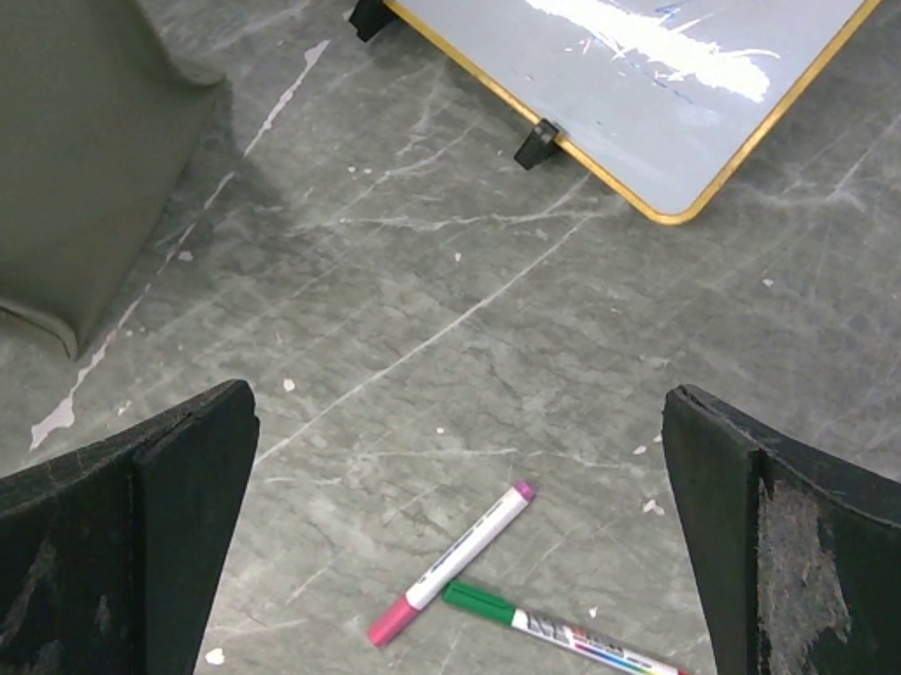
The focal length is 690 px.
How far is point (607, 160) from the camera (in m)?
0.412
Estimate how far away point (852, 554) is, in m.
0.078
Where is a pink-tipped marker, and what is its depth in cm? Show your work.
Location: (465, 549)
Endpoints: (372, 642), (529, 485)
Size in the image = √((529 - 372)² + (642 - 485)²) = 222 px
Real size ≈ 12.3 cm
Depth = focal length · real size / size in the image = 690 · 12.3 / 222 = 38.2 cm
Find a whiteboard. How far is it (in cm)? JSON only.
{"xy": [659, 27], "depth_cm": 38.3}
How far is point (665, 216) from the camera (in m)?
0.405
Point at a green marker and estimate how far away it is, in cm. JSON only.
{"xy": [484, 605], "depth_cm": 38.1}
